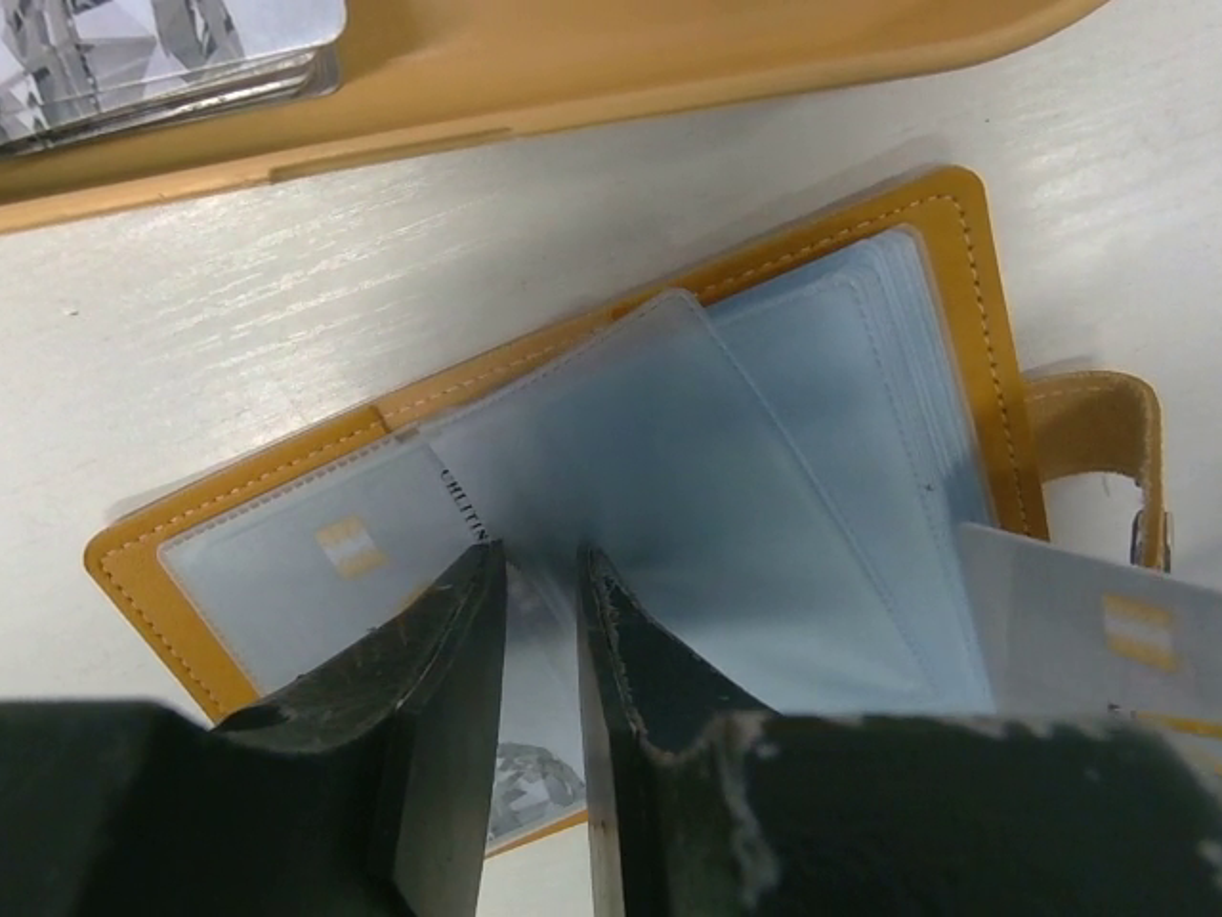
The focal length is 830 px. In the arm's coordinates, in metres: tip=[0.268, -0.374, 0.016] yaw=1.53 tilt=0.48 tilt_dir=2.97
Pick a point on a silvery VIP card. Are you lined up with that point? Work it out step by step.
Silvery VIP card: at (1112, 639)
Where the gripper would land: (542, 560)
Error right in the picture ≈ 0.082 m
Error up in the picture ≈ 0.004 m
Picture right, in the arm's axes = (cos(yaw), sin(yaw)) = (cos(1.53), sin(1.53)) = (0.041, 0.999)
Picture up, in the arm's axes = (-sin(yaw), cos(yaw)) = (-0.999, 0.041)
Move = error right * picture right + error up * picture up = 0.082 * (0.041, 0.999) + 0.004 * (-0.999, 0.041) = (-0.001, 0.082) m
Goal = tip + move = (0.268, -0.374) + (-0.001, 0.082) = (0.267, -0.292) m
Distance to move = sqrt((-0.001)^2 + 0.082^2) = 0.082 m
Lined up (within 0.02 m)? 0.082 >= 0.02, so no
